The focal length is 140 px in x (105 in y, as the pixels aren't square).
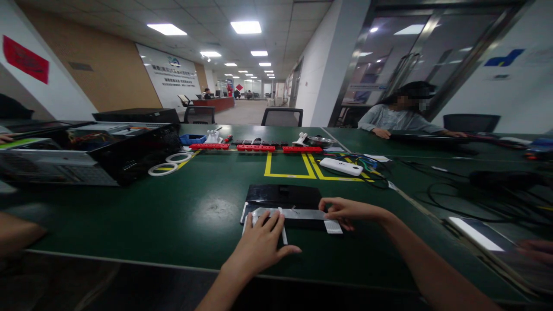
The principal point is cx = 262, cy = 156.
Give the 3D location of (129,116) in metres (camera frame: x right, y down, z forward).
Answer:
(-0.905, -0.359, 0.947)

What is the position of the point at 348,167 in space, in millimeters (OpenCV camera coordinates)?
(336, 62, 536)

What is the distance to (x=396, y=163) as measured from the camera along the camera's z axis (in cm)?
60.6

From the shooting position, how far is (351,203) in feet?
1.013

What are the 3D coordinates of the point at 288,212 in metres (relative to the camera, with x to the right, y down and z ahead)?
(0.069, 0.195, 0.357)

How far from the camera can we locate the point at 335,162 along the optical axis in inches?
22.48

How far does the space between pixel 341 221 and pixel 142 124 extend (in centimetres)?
95.7

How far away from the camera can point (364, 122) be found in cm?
122.8

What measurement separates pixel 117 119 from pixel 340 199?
4.522 feet

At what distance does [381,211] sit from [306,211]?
0.153 m

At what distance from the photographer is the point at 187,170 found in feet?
1.810

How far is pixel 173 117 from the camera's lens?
1288mm

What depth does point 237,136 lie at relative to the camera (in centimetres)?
370.9

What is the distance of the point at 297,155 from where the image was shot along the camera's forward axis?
0.698 m

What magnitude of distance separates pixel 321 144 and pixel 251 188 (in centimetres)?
52.6

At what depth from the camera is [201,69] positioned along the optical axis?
655.3 centimetres

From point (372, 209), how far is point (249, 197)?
290mm
